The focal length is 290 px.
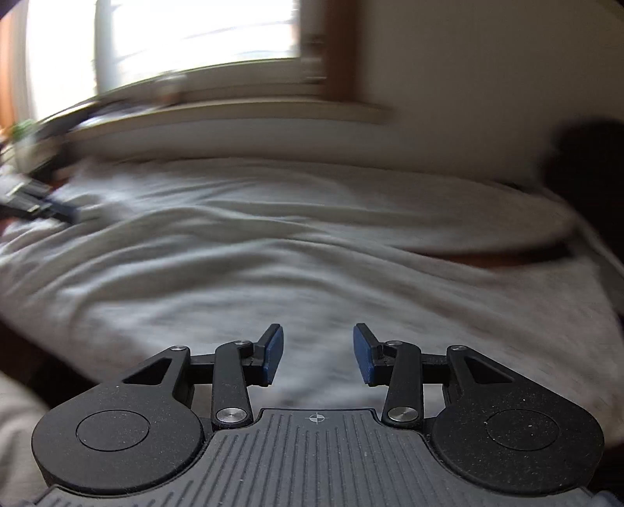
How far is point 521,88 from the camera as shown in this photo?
1.068ft

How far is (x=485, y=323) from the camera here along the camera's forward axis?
19.9cm

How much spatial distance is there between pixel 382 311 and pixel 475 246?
156 mm

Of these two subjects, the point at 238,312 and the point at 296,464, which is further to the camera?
the point at 238,312

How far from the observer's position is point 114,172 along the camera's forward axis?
0.501 meters

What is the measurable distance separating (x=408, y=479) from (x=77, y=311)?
0.872 feet

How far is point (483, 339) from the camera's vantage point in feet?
0.614

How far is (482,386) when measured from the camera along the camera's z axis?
6.1cm

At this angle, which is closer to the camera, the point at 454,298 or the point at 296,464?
the point at 296,464

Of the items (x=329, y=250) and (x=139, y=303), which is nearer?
(x=139, y=303)

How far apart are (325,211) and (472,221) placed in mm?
185

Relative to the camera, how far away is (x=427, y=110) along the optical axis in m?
0.398

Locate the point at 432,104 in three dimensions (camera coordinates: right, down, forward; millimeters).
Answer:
(189, -249, 390)

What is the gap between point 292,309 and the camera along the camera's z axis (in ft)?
0.705

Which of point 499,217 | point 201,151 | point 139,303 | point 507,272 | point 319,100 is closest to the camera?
point 139,303

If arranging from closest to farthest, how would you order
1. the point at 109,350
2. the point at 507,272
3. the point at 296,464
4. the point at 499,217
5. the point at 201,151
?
1. the point at 296,464
2. the point at 109,350
3. the point at 507,272
4. the point at 499,217
5. the point at 201,151

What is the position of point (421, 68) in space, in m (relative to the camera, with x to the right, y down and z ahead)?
(0.167, -0.298, 0.359)

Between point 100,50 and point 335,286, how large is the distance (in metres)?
0.939

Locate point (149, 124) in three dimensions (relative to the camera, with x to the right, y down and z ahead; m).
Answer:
(-0.318, -0.272, 0.472)

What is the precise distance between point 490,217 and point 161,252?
0.385 meters

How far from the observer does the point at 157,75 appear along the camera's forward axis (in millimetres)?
561

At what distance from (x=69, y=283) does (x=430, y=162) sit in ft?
1.727

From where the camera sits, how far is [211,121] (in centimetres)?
48.9
